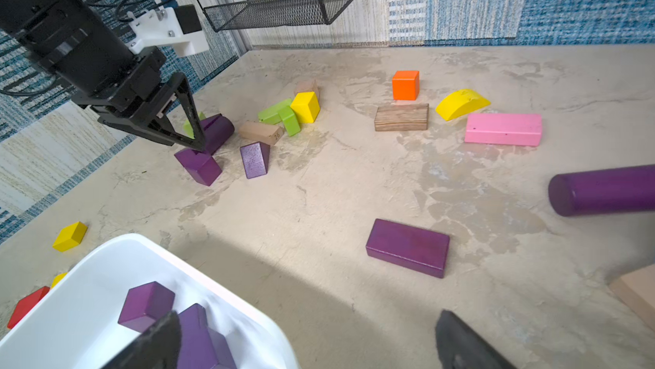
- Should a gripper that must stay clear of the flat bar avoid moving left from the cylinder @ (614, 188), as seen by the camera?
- yes
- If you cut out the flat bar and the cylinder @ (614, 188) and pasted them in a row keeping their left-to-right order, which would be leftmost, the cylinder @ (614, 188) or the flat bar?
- the flat bar
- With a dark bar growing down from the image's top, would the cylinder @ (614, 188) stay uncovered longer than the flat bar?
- no
